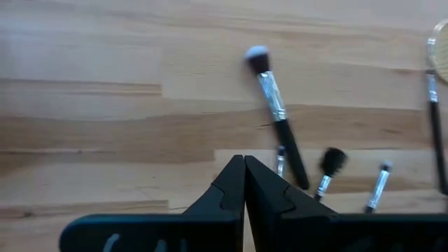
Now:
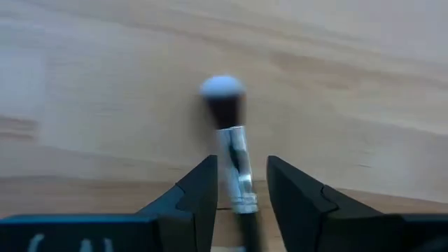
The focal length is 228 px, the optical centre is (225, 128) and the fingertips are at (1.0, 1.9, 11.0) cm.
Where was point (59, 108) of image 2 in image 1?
[168, 75]
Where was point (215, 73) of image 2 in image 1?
[252, 45]
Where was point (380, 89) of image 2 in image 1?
[338, 44]
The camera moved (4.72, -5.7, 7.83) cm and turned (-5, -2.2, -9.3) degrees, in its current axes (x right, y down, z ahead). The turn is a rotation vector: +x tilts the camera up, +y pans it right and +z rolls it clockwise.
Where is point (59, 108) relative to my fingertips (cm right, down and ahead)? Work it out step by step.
Match in image 1: (168, 75)
Lens distortion: small
Corrected for the turn = (168, 75) rotated by (5, 2.2, 9.3) degrees = (187, 46)
Shift in x = 187 - 59 = 128 px
Pixels from centre = 187 - 225 = -38 px
Depth = (focal length × move right - pixels from centre × move ahead) / shift = (228 × 4.72 - (-38) × 7.83) / 128 = (1076.16 - (-297.54)) / 128 = 1373.7 / 128 = 10.7 cm
Right of the camera = (x - centre x) × depth / focal length = (59 - 225) × 10.7 / 228 = -7.8 cm
Down from the camera = (y - centre y) × depth / focal length = (108 - 128) × 10.7 / 228 = -0.9 cm
From the fingertips = (right, down, depth) - fingertips = (-7.8, -0.9, 10.7) - (1.0, 1.9, 11.0) = (-8.8, -2.8, -0.3) cm
Between the fingers? no
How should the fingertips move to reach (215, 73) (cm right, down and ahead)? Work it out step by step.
Match in image 1: (252, 45)
Lens distortion: small
Corrected for the turn = (252, 45) rotated by (5, 2.2, 9.3) degrees = (277, 28)
Shift in x = 277 - 215 = 62 px
Pixels from centre = 277 - 225 = 52 px
Depth = (focal length × move right - pixels from centre × move ahead) / shift = (228 × 4.72 - 52 × 7.83) / 62 = (1076.16 - 407.16) / 62 = 669 / 62 = 10.8 cm
Right of the camera = (x - centre x) × depth / focal length = (215 - 225) × 10.8 / 228 = -0.5 cm
Down from the camera = (y - centre y) × depth / focal length = (73 - 128) × 10.8 / 228 = -2.6 cm
From the fingertips = (right, down, depth) - fingertips = (-0.5, -2.6, 10.8) - (1.0, 1.9, 11.0) = (-1.5, -4.5, -0.2) cm
Between the fingers? no
